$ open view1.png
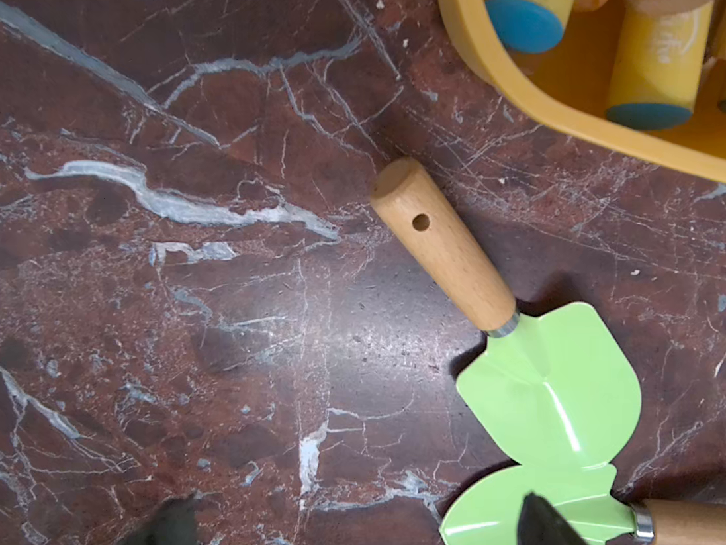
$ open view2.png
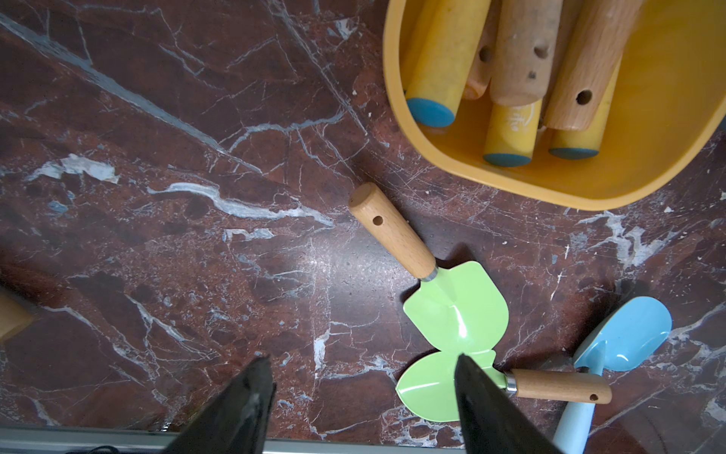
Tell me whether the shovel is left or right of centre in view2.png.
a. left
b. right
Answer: b
